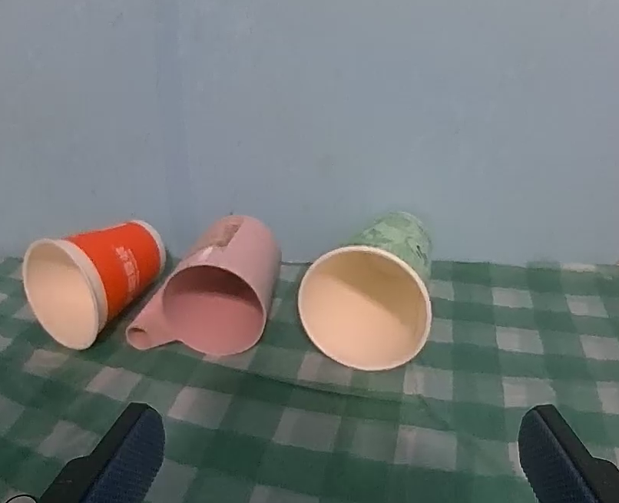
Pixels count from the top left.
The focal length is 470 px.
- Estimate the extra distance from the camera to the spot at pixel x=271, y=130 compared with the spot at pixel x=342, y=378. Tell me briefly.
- Around 92 mm, I think.
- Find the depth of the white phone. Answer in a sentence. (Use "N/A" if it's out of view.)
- N/A
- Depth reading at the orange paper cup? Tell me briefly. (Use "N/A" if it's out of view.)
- Close to 317 mm.
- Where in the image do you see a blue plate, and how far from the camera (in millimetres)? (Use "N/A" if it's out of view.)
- N/A
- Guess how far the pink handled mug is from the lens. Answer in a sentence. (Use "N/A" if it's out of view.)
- That's 354 mm.
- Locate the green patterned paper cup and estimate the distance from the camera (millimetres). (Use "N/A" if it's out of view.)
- x=374, y=296, 353 mm
